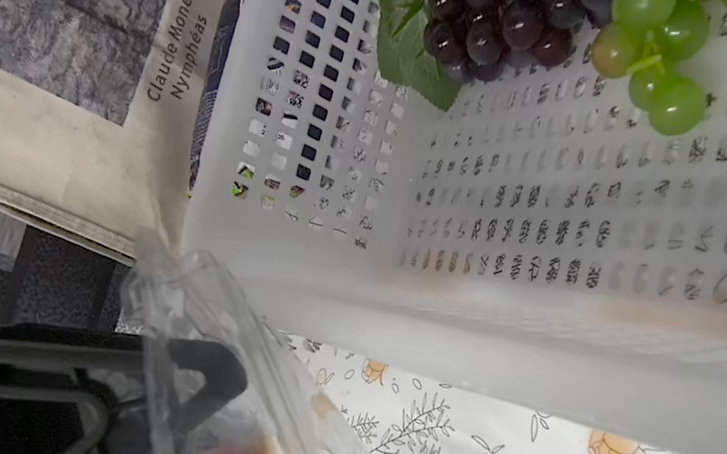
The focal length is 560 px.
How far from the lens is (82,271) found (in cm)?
67.0

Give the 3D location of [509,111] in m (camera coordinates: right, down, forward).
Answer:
(0.074, -0.052, 0.292)

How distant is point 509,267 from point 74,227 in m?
0.405

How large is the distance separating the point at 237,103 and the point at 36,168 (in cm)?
30.2

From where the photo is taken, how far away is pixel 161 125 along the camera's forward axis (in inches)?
20.96

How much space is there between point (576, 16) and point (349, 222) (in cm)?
14.1

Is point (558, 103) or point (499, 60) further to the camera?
point (499, 60)

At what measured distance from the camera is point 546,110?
274 millimetres

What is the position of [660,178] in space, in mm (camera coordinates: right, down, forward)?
(116, -17, 220)

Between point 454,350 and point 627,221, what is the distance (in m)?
0.126

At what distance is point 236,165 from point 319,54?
75 millimetres

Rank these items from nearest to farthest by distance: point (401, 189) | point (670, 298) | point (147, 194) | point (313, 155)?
point (670, 298) → point (313, 155) → point (401, 189) → point (147, 194)

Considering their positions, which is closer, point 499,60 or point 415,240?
point 499,60

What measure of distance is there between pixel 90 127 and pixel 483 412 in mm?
424

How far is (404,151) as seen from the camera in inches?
13.17

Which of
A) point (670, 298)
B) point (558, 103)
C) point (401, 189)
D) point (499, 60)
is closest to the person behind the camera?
point (670, 298)

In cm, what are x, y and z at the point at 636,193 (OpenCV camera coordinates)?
(11.0, -1.1, 22.5)

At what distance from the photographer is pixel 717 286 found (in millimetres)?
191

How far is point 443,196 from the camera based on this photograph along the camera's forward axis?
307mm

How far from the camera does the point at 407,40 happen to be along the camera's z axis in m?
0.314

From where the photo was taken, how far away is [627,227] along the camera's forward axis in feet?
0.733

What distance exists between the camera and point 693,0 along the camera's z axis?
21.6cm
